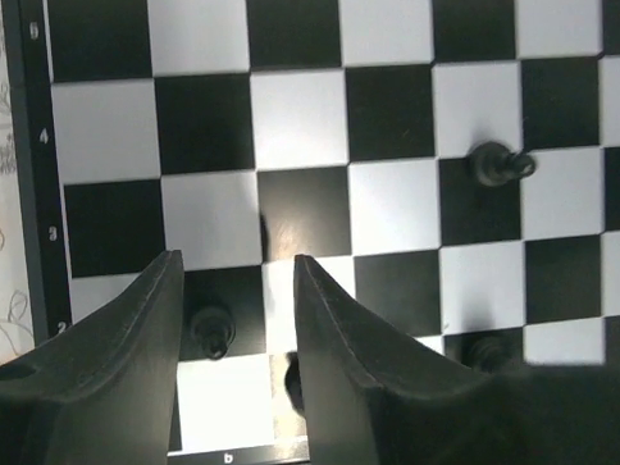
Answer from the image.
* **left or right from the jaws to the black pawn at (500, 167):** Right
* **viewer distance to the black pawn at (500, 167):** 7 inches
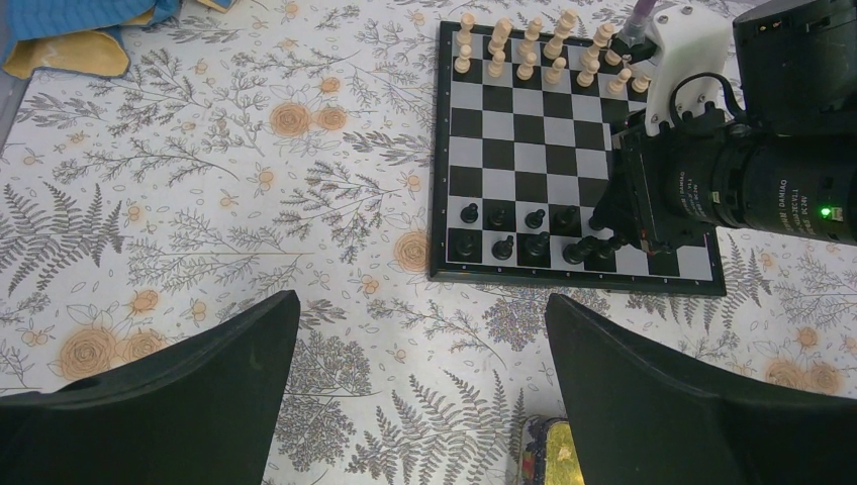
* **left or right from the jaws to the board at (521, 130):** Right
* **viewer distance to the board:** 17 inches
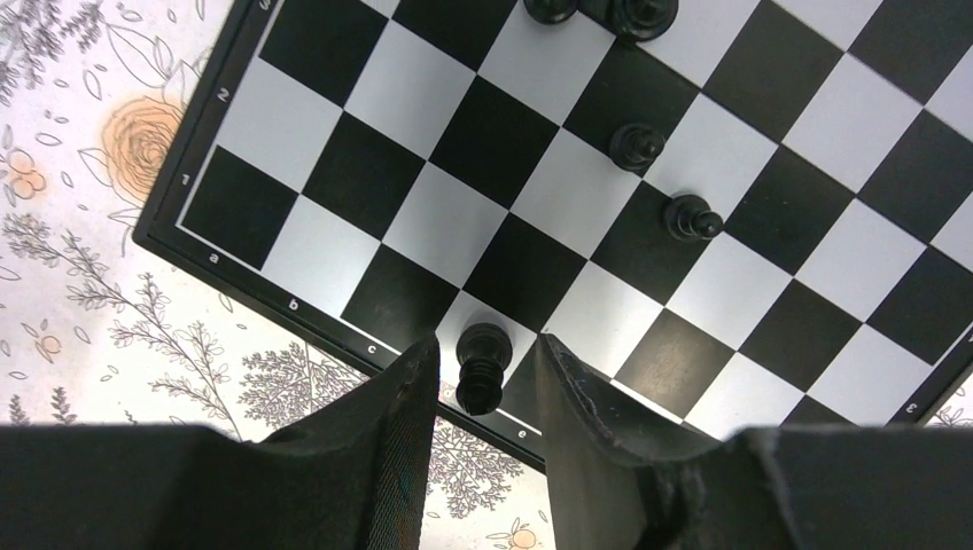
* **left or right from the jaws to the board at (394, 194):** Left
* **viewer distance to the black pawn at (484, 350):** 6 inches
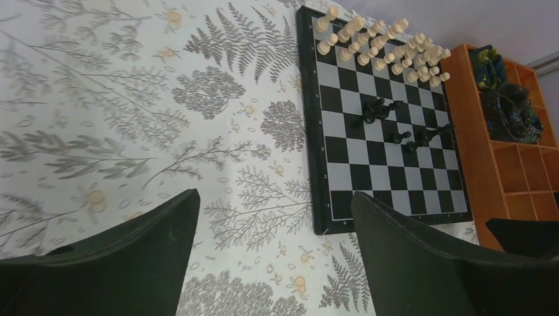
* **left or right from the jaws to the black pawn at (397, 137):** Right
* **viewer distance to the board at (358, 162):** 14 inches
